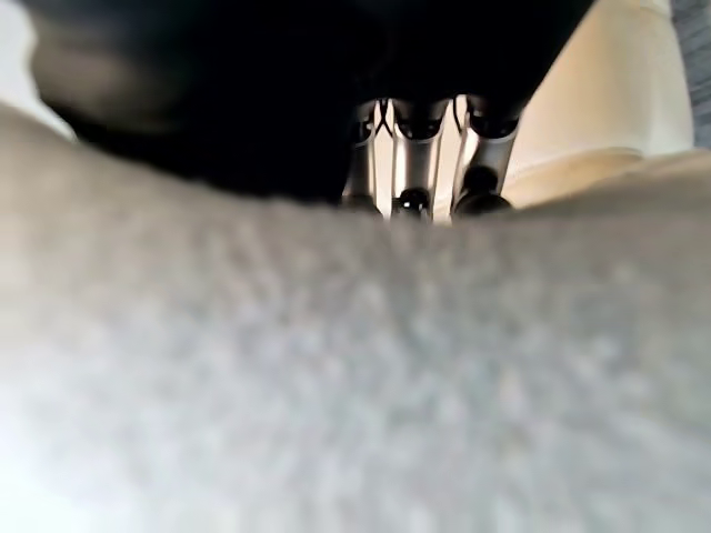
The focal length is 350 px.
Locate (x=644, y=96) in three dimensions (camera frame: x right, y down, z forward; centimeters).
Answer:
(29.5, -18.1, 33.5)

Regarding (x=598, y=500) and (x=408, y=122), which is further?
(x=408, y=122)

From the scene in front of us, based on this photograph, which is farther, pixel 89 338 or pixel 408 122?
pixel 408 122

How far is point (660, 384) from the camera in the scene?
3.7 cm

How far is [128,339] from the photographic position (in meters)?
0.037

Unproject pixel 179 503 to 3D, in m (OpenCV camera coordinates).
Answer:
(-0.016, 0.022, 0.035)

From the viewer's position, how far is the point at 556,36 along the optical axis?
0.062 m

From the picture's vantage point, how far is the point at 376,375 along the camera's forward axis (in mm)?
39

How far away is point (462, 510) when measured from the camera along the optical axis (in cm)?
3.6

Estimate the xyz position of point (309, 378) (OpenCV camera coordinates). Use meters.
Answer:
(-0.003, 0.010, 0.039)

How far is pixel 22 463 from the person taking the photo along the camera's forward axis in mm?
34

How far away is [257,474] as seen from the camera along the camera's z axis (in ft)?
0.119

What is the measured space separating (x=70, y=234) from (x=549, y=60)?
0.313 feet

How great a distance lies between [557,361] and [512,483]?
0.014m

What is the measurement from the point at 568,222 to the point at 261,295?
4.4 centimetres

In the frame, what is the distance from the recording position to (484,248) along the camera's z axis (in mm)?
47

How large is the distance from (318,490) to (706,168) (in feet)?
0.358

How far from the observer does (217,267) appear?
4.0 cm

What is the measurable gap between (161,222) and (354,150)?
0.083m
